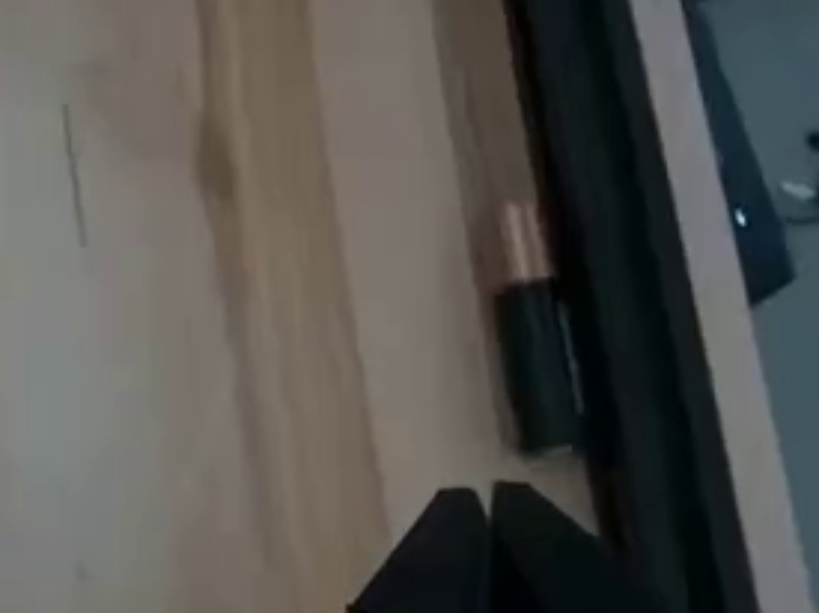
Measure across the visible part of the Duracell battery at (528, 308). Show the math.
Actual size ≈ 5.2 cm
Edges: (512, 203), (551, 450)
Apparent size = sqrt((551 - 512)^2 + (450 - 203)^2) = 250 px
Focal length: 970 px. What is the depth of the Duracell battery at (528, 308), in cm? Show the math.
Depth = focal length * actual size / apparent size = 970 * 5.2 / 250 = 20.2 cm
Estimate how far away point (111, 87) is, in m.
0.199
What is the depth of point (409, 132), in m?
0.205
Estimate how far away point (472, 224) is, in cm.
20.2
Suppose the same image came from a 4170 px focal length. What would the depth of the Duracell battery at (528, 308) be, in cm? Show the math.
Depth = focal length * actual size / apparent size = 4170 * 5.2 / 250 = 86.7 cm
